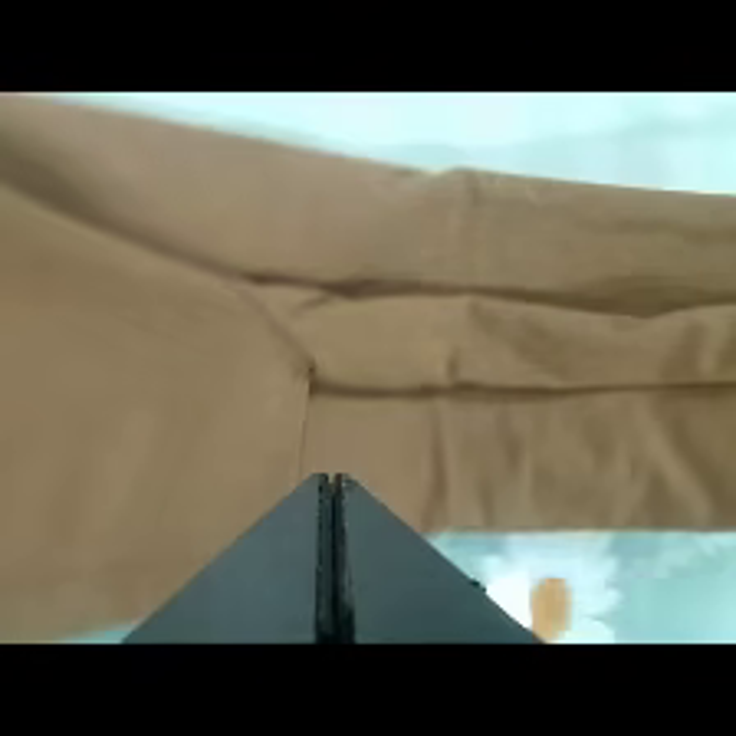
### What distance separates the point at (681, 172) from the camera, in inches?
18.6 in

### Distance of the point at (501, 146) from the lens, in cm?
39.3 cm

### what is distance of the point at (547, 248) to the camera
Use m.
0.407 m

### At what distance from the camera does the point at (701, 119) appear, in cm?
48.1 cm

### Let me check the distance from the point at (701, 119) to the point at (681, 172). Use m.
0.039 m

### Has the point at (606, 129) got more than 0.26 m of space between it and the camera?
yep

